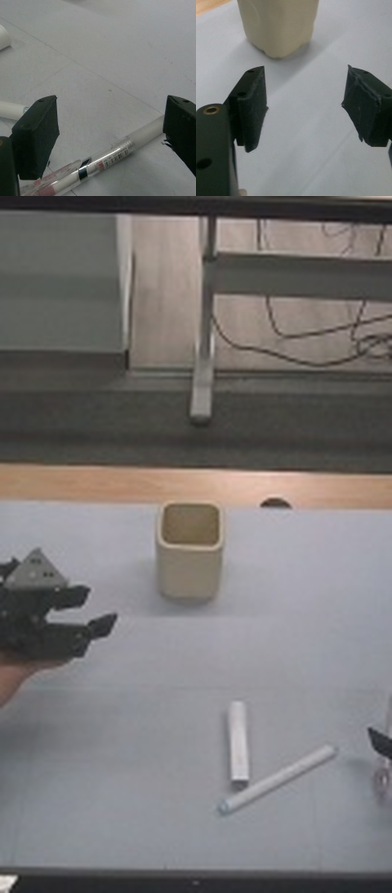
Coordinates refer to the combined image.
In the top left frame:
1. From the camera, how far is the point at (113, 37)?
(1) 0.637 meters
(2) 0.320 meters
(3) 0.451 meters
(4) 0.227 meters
4
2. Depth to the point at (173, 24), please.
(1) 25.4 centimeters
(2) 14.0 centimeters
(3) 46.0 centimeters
1
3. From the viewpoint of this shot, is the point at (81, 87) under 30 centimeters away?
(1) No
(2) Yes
2
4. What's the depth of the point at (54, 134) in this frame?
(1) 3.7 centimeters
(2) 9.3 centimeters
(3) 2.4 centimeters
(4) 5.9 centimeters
2
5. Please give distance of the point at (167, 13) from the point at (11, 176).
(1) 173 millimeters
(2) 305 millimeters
2
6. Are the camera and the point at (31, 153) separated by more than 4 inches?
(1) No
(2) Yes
1
